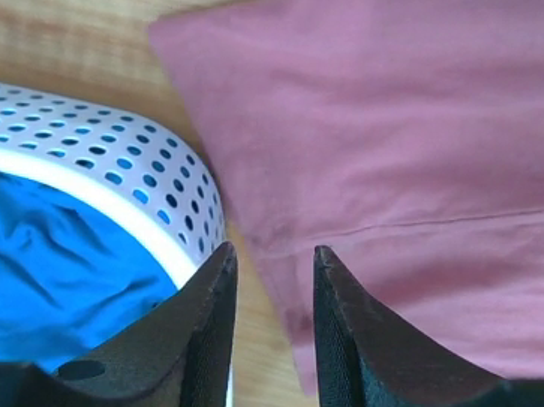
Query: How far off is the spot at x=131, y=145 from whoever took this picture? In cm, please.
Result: 23.8
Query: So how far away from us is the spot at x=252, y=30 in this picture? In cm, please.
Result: 24.0
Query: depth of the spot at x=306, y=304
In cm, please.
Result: 32.3
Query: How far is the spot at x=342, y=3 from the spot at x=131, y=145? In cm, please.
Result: 10.2
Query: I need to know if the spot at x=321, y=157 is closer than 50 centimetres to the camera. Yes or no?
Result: yes
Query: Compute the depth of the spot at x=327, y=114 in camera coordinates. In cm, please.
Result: 25.4
